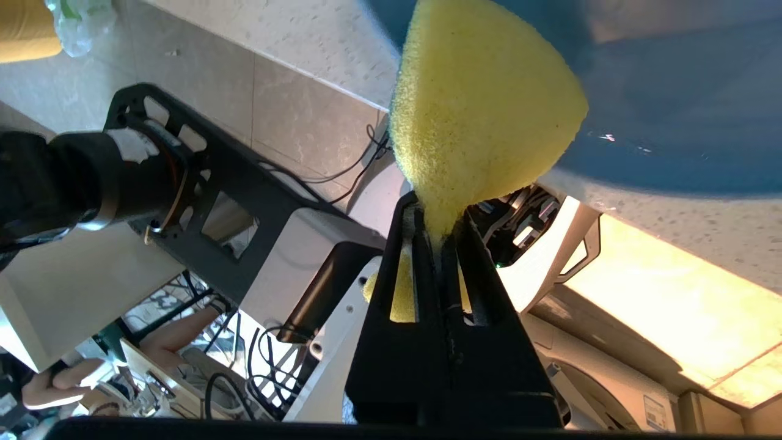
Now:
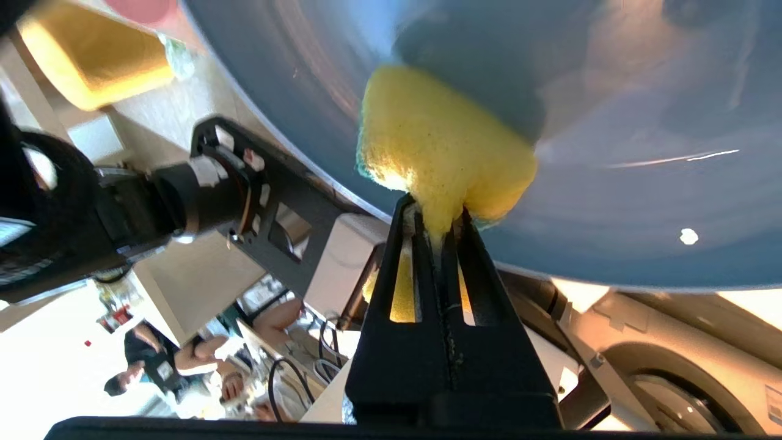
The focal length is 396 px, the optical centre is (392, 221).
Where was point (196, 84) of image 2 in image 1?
[90, 65]
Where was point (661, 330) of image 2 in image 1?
[563, 347]
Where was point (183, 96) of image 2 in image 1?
[71, 76]
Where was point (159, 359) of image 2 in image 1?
[4, 390]
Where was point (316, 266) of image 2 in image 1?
[260, 266]
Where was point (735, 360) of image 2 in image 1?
[620, 373]
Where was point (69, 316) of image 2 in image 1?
out of view
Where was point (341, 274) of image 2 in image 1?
[290, 277]
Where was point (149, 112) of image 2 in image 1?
[21, 90]
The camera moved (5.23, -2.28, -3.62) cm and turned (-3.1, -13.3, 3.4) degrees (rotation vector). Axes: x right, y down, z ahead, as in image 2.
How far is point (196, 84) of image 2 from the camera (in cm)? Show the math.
In image 1: (90, 65)
Lens distortion: small
With the camera's turn undone = (90, 65) rotated by (3.1, 13.3, -3.4) degrees = (203, 76)
Shift in y = 76 - 84 = -8 px, too small to triangulate
Depth by eye ≈ 193.6 cm
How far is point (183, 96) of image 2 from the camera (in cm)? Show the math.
In image 1: (71, 76)
Lens distortion: small
With the camera's turn undone = (71, 76) rotated by (3.1, 13.3, -3.4) degrees = (190, 88)
Shift in y = 88 - 96 = -8 px, too small to triangulate
Depth by eye ≈ 205.0 cm
